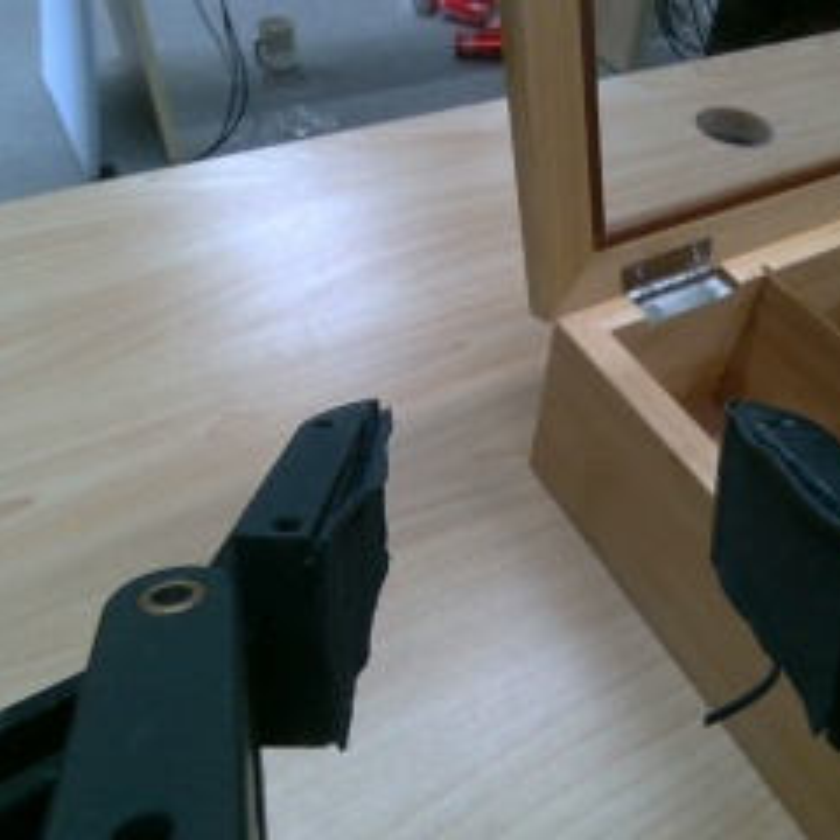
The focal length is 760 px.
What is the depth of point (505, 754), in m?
0.221
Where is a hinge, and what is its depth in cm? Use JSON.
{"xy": [673, 281], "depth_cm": 25.2}
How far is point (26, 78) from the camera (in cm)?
178.0
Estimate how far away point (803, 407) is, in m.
0.264
